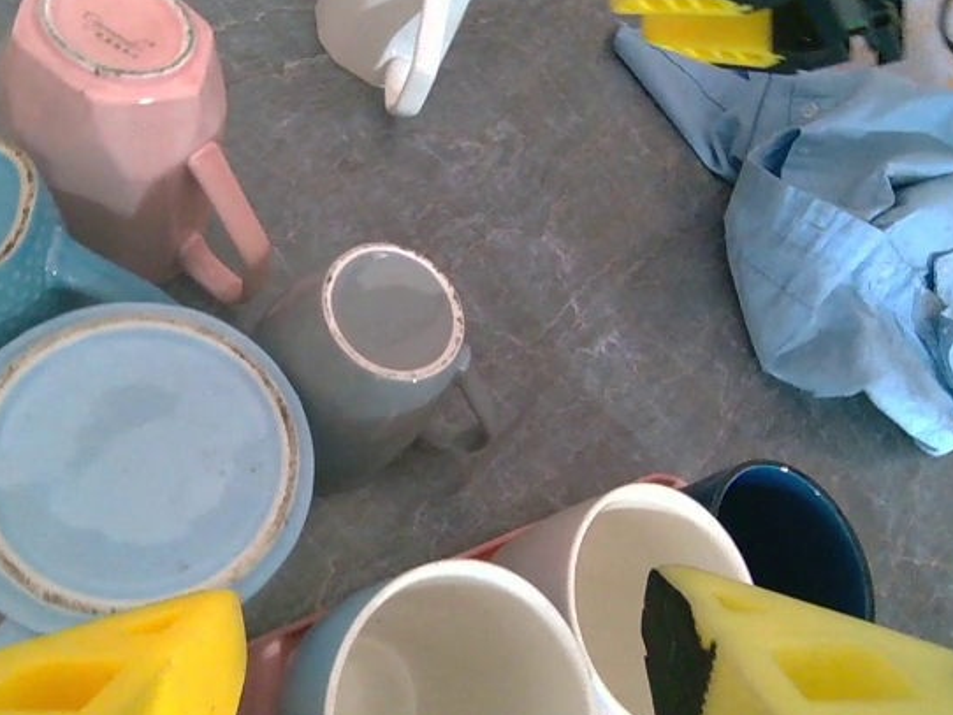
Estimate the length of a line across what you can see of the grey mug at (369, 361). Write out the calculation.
True size ≈ 6.2 cm
Endpoints: (294, 387), (464, 329)
Size in the image = √((464 − 294)² + (387 − 329)²) = 180 px
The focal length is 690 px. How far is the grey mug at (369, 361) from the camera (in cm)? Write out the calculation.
Depth = focal length × true size / size in the image = 690 × 6.2 / 180 = 23.8 cm
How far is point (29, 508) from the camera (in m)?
0.183
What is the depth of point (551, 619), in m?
0.207
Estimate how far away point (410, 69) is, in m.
0.370
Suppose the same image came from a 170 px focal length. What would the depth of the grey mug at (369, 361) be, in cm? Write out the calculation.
Depth = focal length × true size / size in the image = 170 × 6.2 / 180 = 5.9 cm
